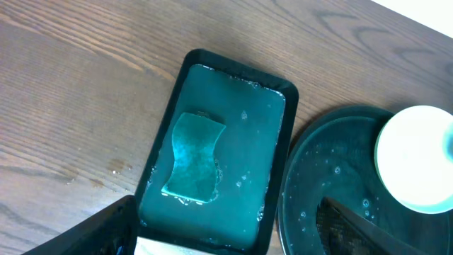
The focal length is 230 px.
With respect to the fingers, the sponge is located on the left.
Laterally, the black tray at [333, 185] lies away from the gripper tips by 0.174 m right.
Depth-wise, along the approach, the sponge lies in front of the fingers by 0.198 m.
The gripper's remaining advance to be level with the black tray is 0.230 m.
